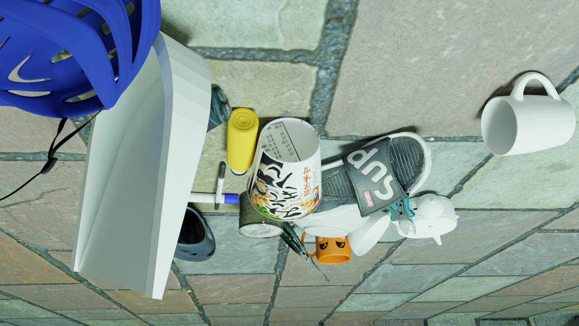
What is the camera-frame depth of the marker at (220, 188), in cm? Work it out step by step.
Edge pixels: (223, 161), (216, 210)
Real size across the line of sight ~ 9.2 cm
Size in the image = sqrt((223 - 216)**2 + (210 - 161)**2) = 49 px
Focal length ~ 420 px
Distance = focal length * real size / size in the image = 420 * 9.2 / 49 = 78.9 cm
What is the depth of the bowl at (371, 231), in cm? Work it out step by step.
Edge pixels: (350, 248), (390, 215)
Real size across the line of sight ~ 11.4 cm
Size in the image = sqrt((390 - 350)**2 + (248 - 215)**2) = 52 px
Distance = focal length * real size / size in the image = 420 * 11.4 / 52 = 92.1 cm
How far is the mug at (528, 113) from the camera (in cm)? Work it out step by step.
Edge pixels: (480, 118), (575, 118)
Real size across the line of sight ~ 12.8 cm
Size in the image = 575 - 480 = 95 px
Distance = focal length * real size / size in the image = 420 * 12.8 / 95 = 56.6 cm
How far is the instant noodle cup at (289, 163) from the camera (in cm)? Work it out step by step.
Edge pixels: (284, 117), (284, 221)
Real size across the line of sight ~ 15.7 cm
Size in the image = 221 - 117 = 104 px
Distance = focal length * real size / size in the image = 420 * 15.7 / 104 = 63.4 cm
